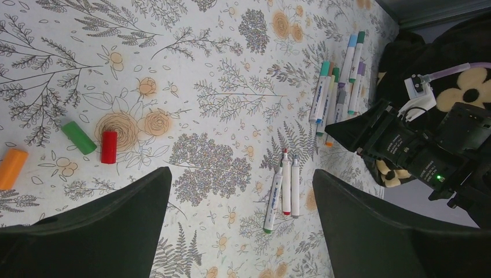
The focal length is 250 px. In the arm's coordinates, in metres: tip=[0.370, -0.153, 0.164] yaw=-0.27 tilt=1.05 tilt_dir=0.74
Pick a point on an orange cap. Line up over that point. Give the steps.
Orange cap: pixel (14, 159)
Where the gripper would land: (145, 153)
Error right in the picture ≈ -0.102 m
Error up in the picture ≈ 0.002 m
Picture right, in the arm's axes = (cos(yaw), sin(yaw)) = (cos(-0.27), sin(-0.27)) = (0.964, -0.267)
Picture up, in the arm's axes = (-sin(yaw), cos(yaw)) = (0.267, 0.964)
Move = error right · picture right + error up · picture up = -0.102 · (0.964, -0.267) + 0.002 · (0.267, 0.964) = (-0.098, 0.029) m
Target = tip + move = (0.370, -0.153) + (-0.098, 0.029) = (0.272, -0.124) m
Distance to move = √((-0.098)² + 0.029²) = 0.102 m
Lined up before moving (within 0.02 m)? 0.102 ≥ 0.02, so no
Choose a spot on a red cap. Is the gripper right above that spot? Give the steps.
Red cap: pixel (109, 135)
Where the gripper would land: (145, 153)
Error right in the picture ≈ -0.035 m
Error up in the picture ≈ 0.019 m
Picture right, in the arm's axes = (cos(yaw), sin(yaw)) = (cos(-0.27), sin(-0.27)) = (0.964, -0.267)
Picture up, in the arm's axes = (-sin(yaw), cos(yaw)) = (0.267, 0.964)
Move = error right · picture right + error up · picture up = -0.035 · (0.964, -0.267) + 0.019 · (0.267, 0.964) = (-0.029, 0.028) m
Target = tip + move = (0.370, -0.153) + (-0.029, 0.028) = (0.341, -0.125) m
Distance to move = √((-0.029)² + 0.028²) = 0.040 m
Lined up (within 0.02 m)? 0.040 ≥ 0.02, so no
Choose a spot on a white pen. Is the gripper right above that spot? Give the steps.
White pen: pixel (295, 167)
Where the gripper would land: (145, 153)
Error right in the picture ≈ 0.248 m
Error up in the picture ≈ -0.039 m
Picture right, in the arm's axes = (cos(yaw), sin(yaw)) = (cos(-0.27), sin(-0.27)) = (0.964, -0.267)
Picture up, in the arm's axes = (-sin(yaw), cos(yaw)) = (0.267, 0.964)
Move = error right · picture right + error up · picture up = 0.248 · (0.964, -0.267) + (-0.039) · (0.267, 0.964) = (0.229, -0.104) m
Target = tip + move = (0.370, -0.153) + (0.229, -0.104) = (0.599, -0.257) m
Distance to move = √(0.229² + (-0.104)²) = 0.252 m
Lined up (within 0.02 m)? 0.252 ≥ 0.02, so no
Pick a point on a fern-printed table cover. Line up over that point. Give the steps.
Fern-printed table cover: pixel (186, 73)
Where the gripper would land: (145, 153)
Error right in the picture ≈ 0.048 m
Error up in the picture ≈ 0.090 m
Picture right, in the arm's axes = (cos(yaw), sin(yaw)) = (cos(-0.27), sin(-0.27)) = (0.964, -0.267)
Picture up, in the arm's axes = (-sin(yaw), cos(yaw)) = (0.267, 0.964)
Move = error right · picture right + error up · picture up = 0.048 · (0.964, -0.267) + 0.090 · (0.267, 0.964) = (0.070, 0.074) m
Target = tip + move = (0.370, -0.153) + (0.070, 0.074) = (0.440, -0.079) m
Distance to move = √(0.070² + 0.074²) = 0.102 m
Lined up before moving (within 0.02 m)? 0.102 ≥ 0.02, so no
